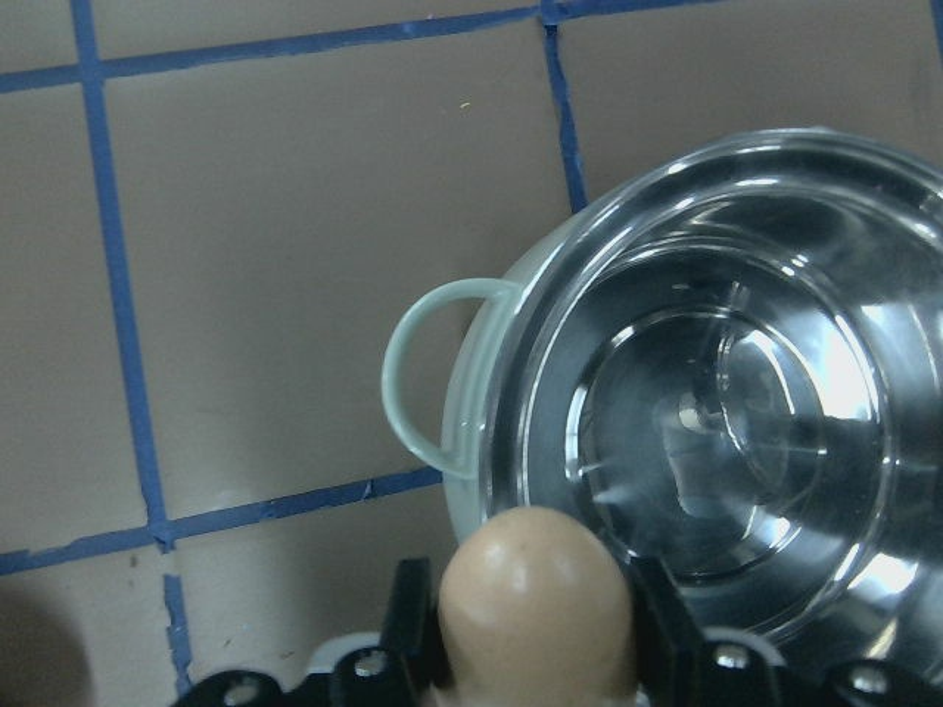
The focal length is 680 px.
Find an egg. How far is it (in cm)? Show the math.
Pixel: (535, 600)
Endpoints: (438, 606), (631, 606)
Apparent size = 631 - 438 = 193 px
Real size ≈ 4.1 cm
Distance = focal length · real size / apparent size = 680 · 4.1 / 193 = 14.4 cm
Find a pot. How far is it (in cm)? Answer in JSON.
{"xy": [699, 374], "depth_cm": 32.9}
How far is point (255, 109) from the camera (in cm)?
35.2
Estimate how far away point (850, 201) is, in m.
0.256
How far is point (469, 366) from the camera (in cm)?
24.5
